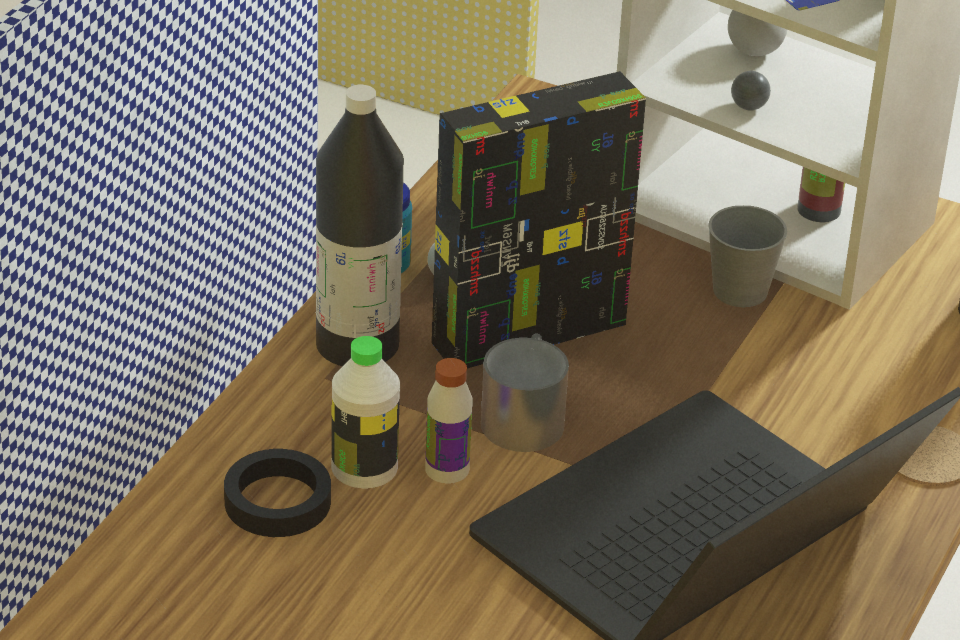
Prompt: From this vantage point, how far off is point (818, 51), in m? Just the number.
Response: 3.01

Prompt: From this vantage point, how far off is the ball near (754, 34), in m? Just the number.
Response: 2.96

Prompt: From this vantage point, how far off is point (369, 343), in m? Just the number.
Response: 2.58

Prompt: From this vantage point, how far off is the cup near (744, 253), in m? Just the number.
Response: 2.85

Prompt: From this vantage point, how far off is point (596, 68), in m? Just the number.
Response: 4.59

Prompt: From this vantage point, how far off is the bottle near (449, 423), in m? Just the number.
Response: 2.61

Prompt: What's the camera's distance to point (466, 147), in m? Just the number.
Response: 2.63

